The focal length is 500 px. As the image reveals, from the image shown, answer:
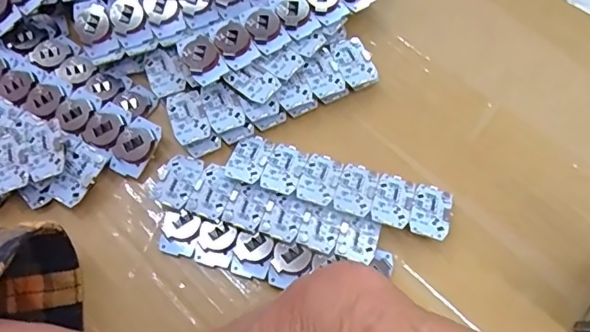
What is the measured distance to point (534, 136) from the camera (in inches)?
10.06

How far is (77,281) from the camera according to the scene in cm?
22.9

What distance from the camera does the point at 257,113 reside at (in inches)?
9.95

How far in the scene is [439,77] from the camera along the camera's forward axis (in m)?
0.27

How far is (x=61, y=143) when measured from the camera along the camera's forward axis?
23.8cm

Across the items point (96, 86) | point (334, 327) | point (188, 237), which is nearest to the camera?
point (334, 327)

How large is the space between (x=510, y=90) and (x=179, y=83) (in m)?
0.18

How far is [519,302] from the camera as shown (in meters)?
0.22

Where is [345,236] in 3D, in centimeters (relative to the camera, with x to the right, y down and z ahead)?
(2.3, 3.3, 23.0)

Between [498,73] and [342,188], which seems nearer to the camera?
[342,188]

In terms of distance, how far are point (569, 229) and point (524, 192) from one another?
26 mm

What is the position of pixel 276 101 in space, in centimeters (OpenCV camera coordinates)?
(-0.9, -3.3, 25.3)

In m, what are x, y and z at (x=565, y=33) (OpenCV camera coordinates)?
(0.153, -0.075, 0.282)

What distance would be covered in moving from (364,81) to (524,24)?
0.347ft

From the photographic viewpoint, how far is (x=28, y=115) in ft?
0.83

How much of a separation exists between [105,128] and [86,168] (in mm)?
23

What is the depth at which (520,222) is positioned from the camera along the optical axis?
239 mm

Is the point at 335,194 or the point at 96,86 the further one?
the point at 96,86

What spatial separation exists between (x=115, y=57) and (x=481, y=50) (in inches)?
7.89

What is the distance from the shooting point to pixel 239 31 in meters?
0.25

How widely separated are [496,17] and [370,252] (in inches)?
6.37

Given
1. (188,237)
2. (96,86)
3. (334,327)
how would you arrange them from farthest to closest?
(96,86), (188,237), (334,327)
